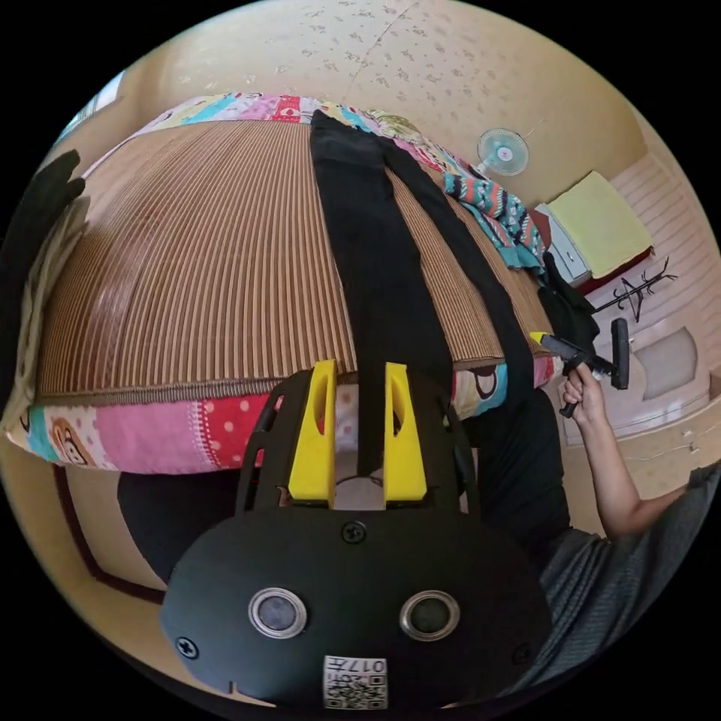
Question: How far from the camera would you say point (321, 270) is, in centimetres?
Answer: 22.1cm or so.

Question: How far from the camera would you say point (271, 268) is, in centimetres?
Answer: 20.0cm or so.

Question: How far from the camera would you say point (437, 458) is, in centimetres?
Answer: 7.1cm or so.

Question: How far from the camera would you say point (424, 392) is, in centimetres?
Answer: 9.9cm or so.

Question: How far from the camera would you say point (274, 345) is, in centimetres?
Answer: 17.7cm or so.

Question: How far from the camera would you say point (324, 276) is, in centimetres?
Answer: 22.1cm or so.

